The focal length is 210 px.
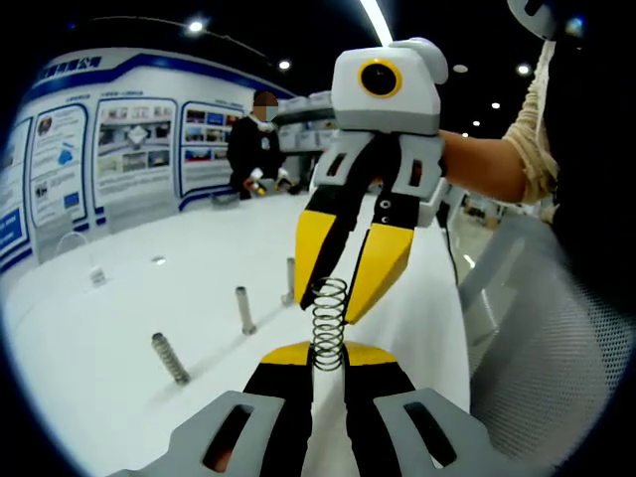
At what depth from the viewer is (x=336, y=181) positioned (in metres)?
0.117

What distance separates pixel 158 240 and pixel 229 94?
2.503 m

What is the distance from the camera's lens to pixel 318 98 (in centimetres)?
226.9

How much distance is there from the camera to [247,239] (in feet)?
1.741

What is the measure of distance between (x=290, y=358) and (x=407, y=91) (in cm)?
15.9

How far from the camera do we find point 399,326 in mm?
229

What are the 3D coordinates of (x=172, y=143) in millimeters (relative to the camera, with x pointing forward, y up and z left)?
(1590, 1032, 1539)

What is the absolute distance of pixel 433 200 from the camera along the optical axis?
0.096 metres

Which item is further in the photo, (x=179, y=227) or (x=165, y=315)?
(x=179, y=227)

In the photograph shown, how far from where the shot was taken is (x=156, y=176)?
60.54 inches

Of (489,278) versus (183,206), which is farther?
(183,206)

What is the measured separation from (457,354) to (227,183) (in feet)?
8.932

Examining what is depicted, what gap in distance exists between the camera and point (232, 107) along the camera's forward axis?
2120 millimetres

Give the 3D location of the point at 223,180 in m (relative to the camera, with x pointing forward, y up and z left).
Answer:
(2.317, 0.780, 1.215)

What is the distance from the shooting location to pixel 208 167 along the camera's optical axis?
82.27 inches

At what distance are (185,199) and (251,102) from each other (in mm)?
1644

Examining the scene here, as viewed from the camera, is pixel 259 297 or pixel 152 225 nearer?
pixel 259 297
